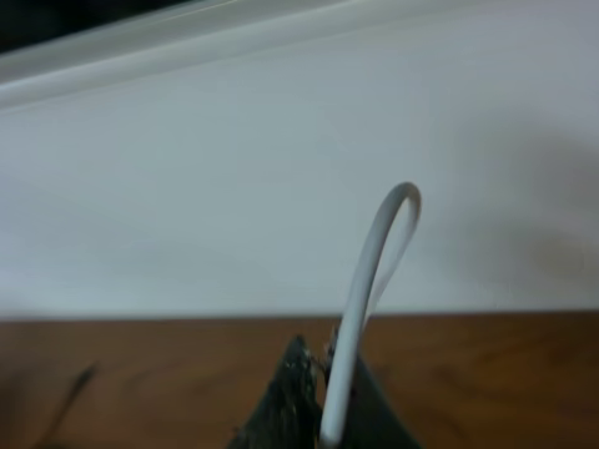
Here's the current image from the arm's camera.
the camera and the spot at (462, 36) less than 10 centimetres apart? Yes or no? Answer: no
Tell me the distance between the spot at (422, 210) and the spot at (144, 388). Use centimetres. Answer: 42.3 centimetres
depth of the spot at (144, 388)
Use centimetres. Answer: 53.5 centimetres
how far is it the spot at (446, 221) to the spot at (82, 97)
Use centimetres. Answer: 33.7 centimetres
Need the closer of the spot at (82, 97) and the spot at (231, 376) to the camera. Answer: the spot at (82, 97)
